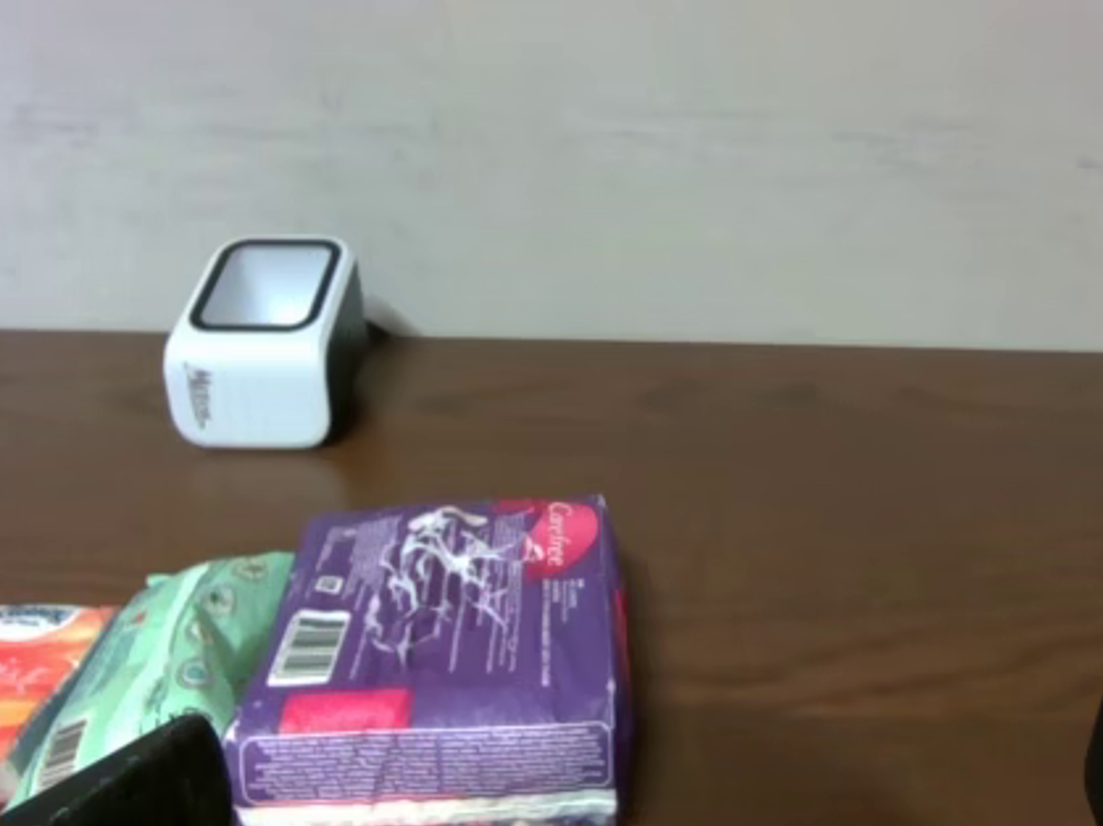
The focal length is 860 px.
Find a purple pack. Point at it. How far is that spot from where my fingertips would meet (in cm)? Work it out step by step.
Where the fingertips would meet: at (638, 783), depth ≈ 9.5 cm
Purple pack: at (427, 735), depth ≈ 24.2 cm
Forward = object depth - fingertip depth = 24.2 - 9.5 = 14.7 cm
Right of the fingertips ≈ -6.0 cm
Down from the fingertips ≈ 4.1 cm
Straight-line distance = sqrt(forward^2 + right^2 + down^2) = sqrt(14.7^2 + (-6.0)^2 + 4.1^2) = 16.4 cm
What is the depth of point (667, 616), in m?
0.362
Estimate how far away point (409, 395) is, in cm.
53.4
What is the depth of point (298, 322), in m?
0.460
